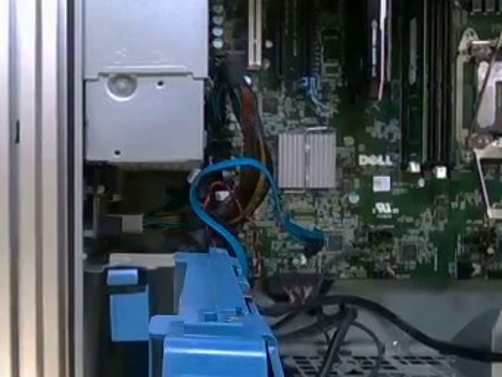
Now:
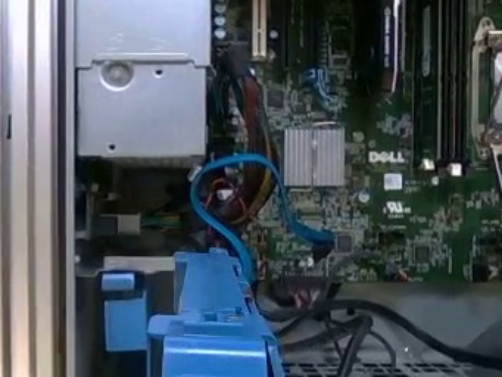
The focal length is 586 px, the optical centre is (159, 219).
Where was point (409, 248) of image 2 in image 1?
[397, 246]
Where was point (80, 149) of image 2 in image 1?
[87, 155]
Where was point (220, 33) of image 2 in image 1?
[217, 43]
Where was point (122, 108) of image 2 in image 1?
[127, 116]
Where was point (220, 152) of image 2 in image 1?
[217, 156]
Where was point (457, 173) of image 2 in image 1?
[442, 175]
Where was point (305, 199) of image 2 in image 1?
[298, 200]
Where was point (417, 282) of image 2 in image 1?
[404, 278]
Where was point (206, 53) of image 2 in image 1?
[204, 66]
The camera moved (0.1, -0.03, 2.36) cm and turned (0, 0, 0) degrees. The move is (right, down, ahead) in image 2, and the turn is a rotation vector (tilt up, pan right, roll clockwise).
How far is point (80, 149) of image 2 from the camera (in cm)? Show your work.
Same point in image 1: (87, 155)
Lens distortion: small
Without the rotation = (87, 155) rotated by (0, 0, 0) degrees = (87, 155)
Disparity in x = 87 − 80 = 7 px, too small to triangulate
Depth by eye ≈ 28.4 cm
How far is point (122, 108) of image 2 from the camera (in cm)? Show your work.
Same point in image 1: (127, 116)
Lens distortion: small
Without the rotation = (127, 116) rotated by (0, 0, 0) degrees = (127, 116)
Disparity in y = 116 − 108 = 8 px, too small to triangulate
Depth by eye ≈ 28.3 cm
